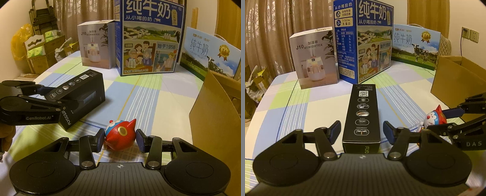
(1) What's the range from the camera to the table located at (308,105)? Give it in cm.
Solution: About 28.2 cm
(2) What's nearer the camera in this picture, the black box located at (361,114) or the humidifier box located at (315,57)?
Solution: The black box
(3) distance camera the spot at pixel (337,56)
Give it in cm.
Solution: About 35.3 cm
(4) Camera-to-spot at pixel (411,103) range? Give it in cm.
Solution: About 28.8 cm
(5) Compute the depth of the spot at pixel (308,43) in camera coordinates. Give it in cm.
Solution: About 27.2 cm
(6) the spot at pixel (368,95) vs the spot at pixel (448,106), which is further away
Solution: The spot at pixel (448,106)
